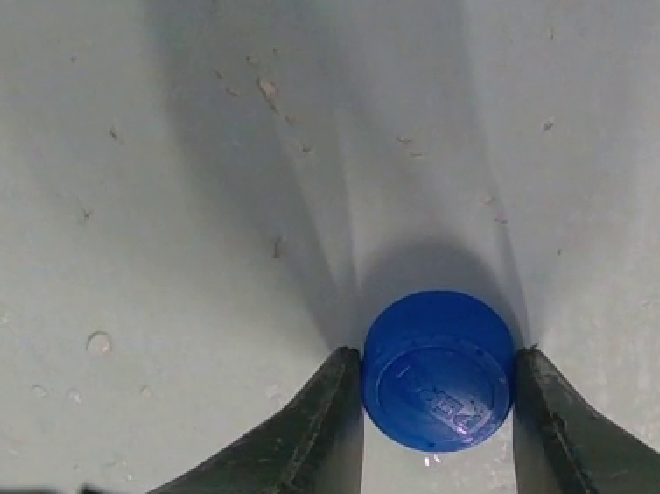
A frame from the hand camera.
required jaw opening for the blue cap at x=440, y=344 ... 2.8 centimetres
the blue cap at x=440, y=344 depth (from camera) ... 13.5 centimetres
